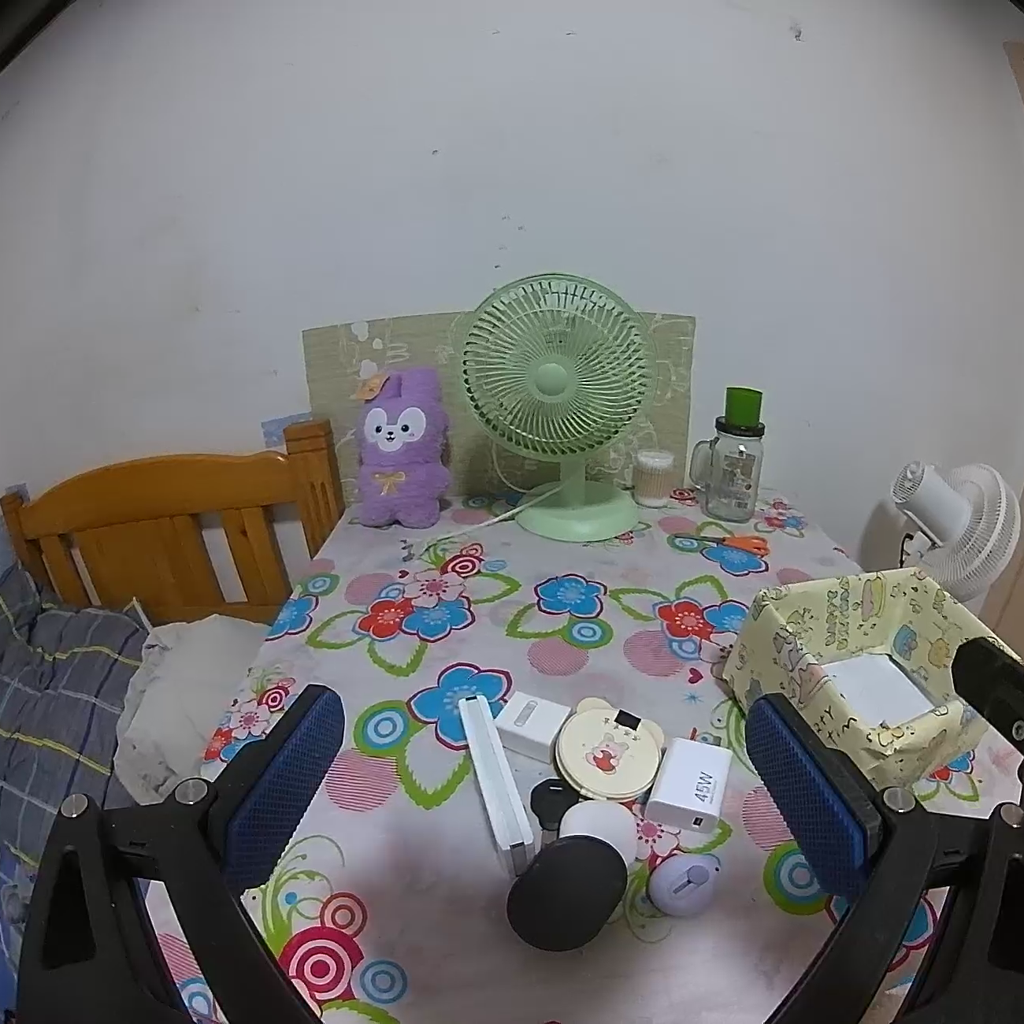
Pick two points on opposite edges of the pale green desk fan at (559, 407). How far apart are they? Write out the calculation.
Real size ≈ 19.5 cm
Edge pixels: (470, 407), (643, 407)
Apparent size = 643 − 470 = 173 px
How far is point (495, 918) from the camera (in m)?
0.214
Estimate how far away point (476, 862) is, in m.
0.248
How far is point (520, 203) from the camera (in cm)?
55.9
